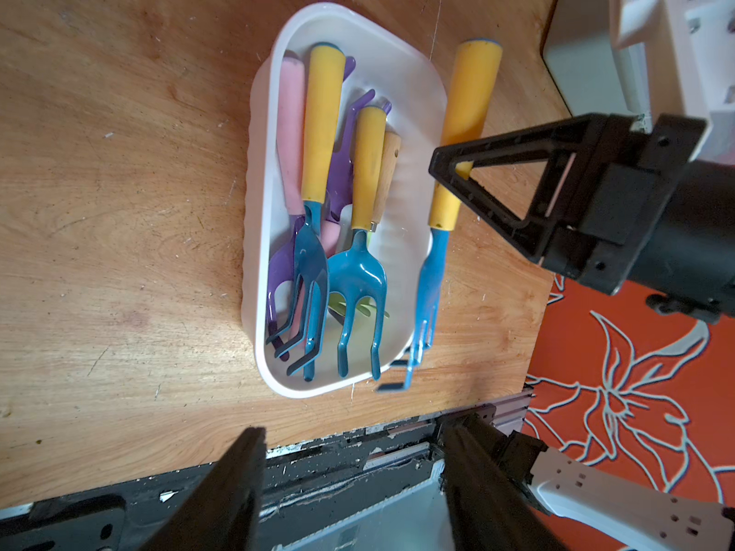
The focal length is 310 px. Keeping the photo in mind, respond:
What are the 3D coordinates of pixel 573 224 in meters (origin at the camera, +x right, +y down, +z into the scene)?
(0.096, -0.023, 0.150)

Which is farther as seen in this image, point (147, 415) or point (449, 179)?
point (147, 415)

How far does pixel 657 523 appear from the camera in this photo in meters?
0.35

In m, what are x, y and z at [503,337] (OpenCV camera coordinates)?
(0.254, 0.108, 0.602)

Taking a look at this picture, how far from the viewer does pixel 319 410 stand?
330 mm

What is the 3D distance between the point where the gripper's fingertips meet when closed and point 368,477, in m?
0.38

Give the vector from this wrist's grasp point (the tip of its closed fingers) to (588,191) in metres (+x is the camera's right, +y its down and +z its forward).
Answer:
(0.105, -0.084, 0.049)

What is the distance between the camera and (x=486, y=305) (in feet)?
1.72

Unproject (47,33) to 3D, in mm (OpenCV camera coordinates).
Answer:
(-164, -116, 144)

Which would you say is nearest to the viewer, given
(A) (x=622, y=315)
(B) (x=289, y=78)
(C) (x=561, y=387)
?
(B) (x=289, y=78)

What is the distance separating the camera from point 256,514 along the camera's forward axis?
0.09 meters

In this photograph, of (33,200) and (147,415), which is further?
(147,415)

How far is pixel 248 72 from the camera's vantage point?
0.692 ft

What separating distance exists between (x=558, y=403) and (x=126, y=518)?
82.3cm

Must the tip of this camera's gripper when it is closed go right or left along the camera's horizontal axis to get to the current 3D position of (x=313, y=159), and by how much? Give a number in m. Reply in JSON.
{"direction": "left", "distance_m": 0.034}

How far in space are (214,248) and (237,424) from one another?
0.487ft

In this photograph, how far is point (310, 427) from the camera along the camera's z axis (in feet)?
1.07

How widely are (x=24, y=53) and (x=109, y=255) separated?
10.2 cm

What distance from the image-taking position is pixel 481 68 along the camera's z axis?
181mm

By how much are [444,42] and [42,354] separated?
0.42 meters

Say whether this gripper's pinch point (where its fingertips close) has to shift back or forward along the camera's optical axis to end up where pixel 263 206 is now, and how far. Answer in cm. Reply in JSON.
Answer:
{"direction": "forward", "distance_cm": 7.8}

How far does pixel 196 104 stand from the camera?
0.638 ft

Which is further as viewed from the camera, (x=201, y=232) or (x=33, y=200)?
(x=201, y=232)

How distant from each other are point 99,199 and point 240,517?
0.612 feet

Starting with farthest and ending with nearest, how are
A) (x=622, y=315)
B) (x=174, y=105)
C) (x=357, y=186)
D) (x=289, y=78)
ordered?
(x=622, y=315) → (x=357, y=186) → (x=289, y=78) → (x=174, y=105)

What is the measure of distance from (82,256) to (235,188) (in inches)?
3.96

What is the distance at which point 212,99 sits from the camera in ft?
0.66
